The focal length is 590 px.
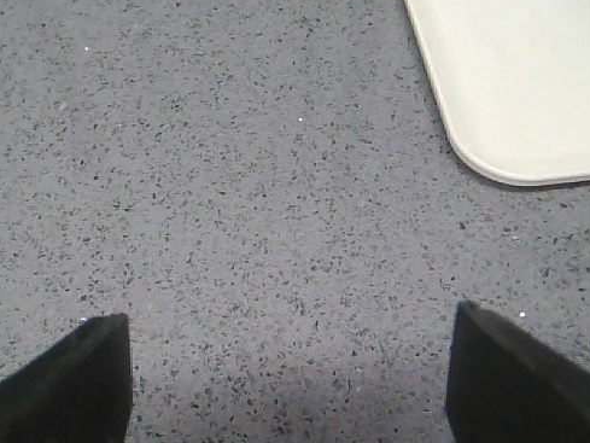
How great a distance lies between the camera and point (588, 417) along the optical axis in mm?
75

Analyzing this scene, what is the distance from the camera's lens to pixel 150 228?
0.280 metres

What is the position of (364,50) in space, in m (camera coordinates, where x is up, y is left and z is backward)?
(0.098, -0.040, -0.337)

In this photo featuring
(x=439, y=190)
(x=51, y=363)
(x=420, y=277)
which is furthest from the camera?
(x=439, y=190)

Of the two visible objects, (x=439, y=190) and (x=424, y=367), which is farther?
(x=439, y=190)

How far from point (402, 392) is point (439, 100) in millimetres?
147

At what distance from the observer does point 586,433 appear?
0.245 feet

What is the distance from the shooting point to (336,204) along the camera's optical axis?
0.936 ft

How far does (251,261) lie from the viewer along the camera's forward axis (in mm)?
270

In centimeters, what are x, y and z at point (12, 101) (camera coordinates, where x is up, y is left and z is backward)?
(6.5, 15.3, -32.1)

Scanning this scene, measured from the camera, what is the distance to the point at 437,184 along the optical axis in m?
0.290

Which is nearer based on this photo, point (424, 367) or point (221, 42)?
point (424, 367)

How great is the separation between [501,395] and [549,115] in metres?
0.250

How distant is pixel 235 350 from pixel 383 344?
6.2 centimetres

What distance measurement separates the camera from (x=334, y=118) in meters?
0.312

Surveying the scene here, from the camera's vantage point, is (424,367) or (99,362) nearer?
(99,362)

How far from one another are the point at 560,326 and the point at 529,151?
9.1 centimetres

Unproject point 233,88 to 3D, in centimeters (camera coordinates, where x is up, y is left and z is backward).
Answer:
(7.3, 3.4, -32.4)

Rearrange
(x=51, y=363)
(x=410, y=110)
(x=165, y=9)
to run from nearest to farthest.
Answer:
1. (x=51, y=363)
2. (x=410, y=110)
3. (x=165, y=9)

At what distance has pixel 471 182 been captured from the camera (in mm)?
290

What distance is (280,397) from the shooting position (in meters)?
0.239

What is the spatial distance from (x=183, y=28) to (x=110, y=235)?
14.2 cm

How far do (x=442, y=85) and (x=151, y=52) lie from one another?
0.165 m
